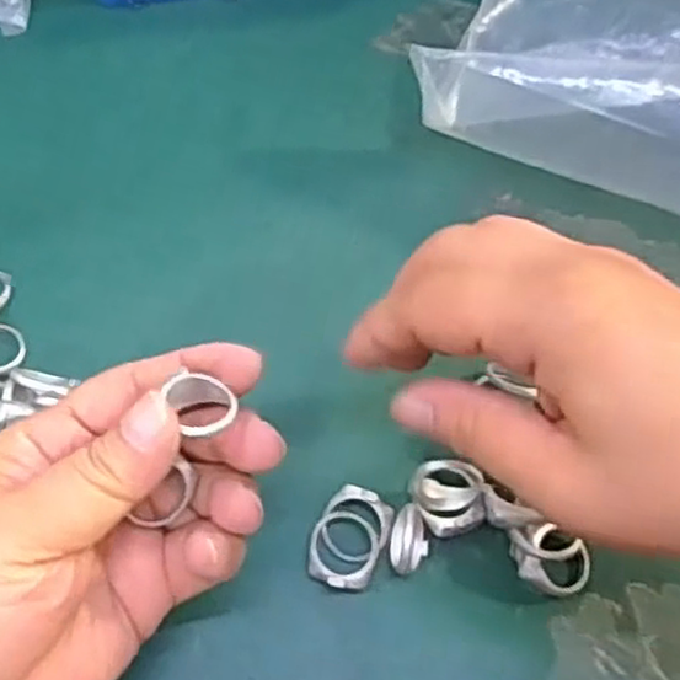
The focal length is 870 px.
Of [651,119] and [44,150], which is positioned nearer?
[651,119]

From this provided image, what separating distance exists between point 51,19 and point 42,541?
0.28 m

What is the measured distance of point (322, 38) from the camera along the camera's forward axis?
393 mm

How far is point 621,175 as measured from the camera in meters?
0.37

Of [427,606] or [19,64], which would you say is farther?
[19,64]

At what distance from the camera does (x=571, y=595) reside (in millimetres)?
303

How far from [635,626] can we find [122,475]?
0.578ft

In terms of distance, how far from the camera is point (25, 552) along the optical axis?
0.21m

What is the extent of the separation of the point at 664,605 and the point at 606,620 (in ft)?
0.06

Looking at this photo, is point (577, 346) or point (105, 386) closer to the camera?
point (577, 346)

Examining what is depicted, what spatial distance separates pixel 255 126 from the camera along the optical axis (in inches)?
14.59

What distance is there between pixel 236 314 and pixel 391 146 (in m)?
0.10

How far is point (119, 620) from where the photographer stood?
24.6cm

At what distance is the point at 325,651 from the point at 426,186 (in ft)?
0.60

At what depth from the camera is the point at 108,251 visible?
34.5 cm

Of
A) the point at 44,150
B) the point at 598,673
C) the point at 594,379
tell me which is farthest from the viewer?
the point at 44,150

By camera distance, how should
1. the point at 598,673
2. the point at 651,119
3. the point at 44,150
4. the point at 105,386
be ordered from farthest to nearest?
the point at 44,150
the point at 651,119
the point at 598,673
the point at 105,386

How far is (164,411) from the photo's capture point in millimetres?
228

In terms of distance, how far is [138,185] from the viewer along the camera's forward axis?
357 mm

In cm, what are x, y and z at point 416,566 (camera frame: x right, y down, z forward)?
(2.3, 7.4, 30.1)

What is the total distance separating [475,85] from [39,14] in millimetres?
207

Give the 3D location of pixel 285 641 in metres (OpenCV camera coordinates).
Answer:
(-0.019, 0.097, 0.291)

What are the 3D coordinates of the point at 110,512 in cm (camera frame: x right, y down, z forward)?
(-6.1, 4.5, 22.5)
